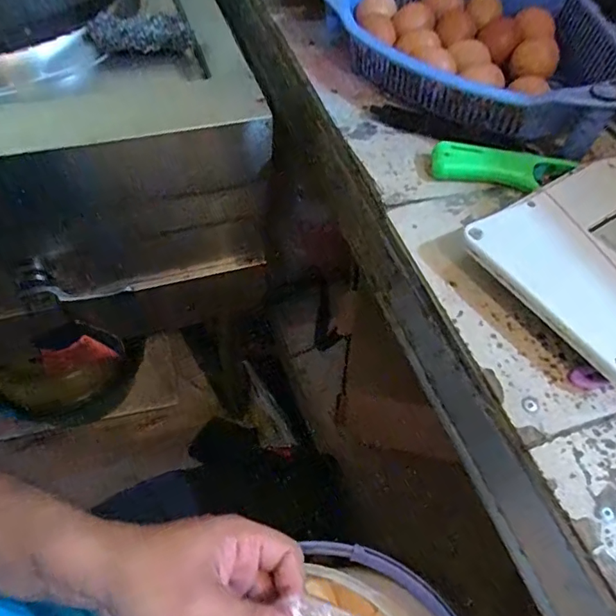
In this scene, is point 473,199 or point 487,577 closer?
point 473,199

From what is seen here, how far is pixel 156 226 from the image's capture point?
1.907 feet

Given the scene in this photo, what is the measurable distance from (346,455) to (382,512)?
95 mm

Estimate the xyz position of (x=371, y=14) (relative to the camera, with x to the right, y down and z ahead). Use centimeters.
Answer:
(6.3, -29.0, 51.9)

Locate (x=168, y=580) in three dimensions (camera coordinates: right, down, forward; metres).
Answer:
(-0.074, 0.144, 0.252)

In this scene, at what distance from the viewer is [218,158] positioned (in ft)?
1.74

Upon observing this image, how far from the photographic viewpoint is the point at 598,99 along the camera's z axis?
16.60 inches

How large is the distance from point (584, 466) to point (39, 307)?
0.58 meters

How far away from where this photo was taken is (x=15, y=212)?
0.49 m

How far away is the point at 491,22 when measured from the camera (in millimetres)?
534

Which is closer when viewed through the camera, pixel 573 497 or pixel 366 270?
pixel 573 497

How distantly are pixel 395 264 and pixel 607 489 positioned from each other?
22.2 centimetres

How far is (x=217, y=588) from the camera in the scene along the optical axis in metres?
0.26

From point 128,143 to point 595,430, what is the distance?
17.31 inches

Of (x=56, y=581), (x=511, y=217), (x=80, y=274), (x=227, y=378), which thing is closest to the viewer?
(x=56, y=581)

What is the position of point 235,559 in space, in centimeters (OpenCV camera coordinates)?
(-4.3, 15.1, 28.7)

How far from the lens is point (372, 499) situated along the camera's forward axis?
2.341 ft

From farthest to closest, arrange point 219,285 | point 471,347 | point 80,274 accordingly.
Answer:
1. point 219,285
2. point 80,274
3. point 471,347

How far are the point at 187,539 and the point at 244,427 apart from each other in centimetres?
86.1

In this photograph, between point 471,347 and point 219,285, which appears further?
point 219,285

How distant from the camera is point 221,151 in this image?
520 millimetres

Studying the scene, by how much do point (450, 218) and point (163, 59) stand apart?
0.39 m

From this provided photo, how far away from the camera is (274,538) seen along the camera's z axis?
0.977 feet
